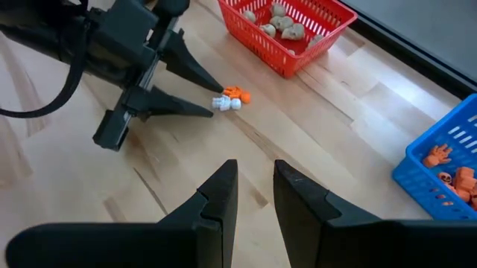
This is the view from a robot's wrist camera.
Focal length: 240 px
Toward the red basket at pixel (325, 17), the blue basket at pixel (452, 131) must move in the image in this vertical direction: up.
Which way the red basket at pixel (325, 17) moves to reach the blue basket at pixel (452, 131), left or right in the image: right.
